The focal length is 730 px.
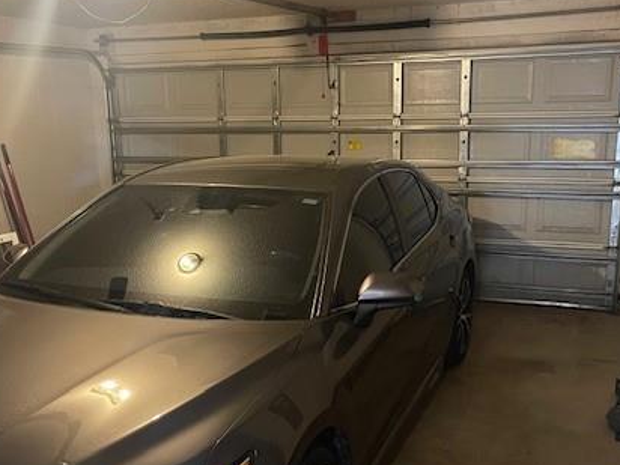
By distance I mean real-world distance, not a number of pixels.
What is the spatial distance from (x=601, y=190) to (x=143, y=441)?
16.8 ft

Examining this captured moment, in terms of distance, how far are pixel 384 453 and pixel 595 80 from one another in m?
4.14

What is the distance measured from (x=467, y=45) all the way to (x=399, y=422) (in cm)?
415

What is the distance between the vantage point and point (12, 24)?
23.1 feet

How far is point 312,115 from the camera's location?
6891 mm

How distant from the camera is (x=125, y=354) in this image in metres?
2.14

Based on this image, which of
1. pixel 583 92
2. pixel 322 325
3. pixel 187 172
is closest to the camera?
pixel 322 325

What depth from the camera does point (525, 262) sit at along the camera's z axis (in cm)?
631

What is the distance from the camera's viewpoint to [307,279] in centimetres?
253

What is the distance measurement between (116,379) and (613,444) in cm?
259

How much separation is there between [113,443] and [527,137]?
5.15 m

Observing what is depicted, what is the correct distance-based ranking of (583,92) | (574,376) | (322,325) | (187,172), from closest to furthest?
(322,325) < (187,172) < (574,376) < (583,92)

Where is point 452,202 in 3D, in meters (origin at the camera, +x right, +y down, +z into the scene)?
(0.88, -0.18, 4.57)

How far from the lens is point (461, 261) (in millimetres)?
4305

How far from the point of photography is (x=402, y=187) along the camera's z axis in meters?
3.68

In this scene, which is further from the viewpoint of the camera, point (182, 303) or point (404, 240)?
point (404, 240)

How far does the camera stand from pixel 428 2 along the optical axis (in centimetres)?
626

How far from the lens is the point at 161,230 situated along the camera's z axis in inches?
110

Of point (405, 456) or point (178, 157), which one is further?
point (178, 157)

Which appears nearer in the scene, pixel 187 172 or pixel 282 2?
pixel 187 172

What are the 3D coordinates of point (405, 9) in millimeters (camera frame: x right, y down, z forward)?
(837, -1951, 6579)

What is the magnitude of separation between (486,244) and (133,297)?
4.48 meters

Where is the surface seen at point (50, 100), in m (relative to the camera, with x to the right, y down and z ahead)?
(-2.63, -1.34, 7.45)
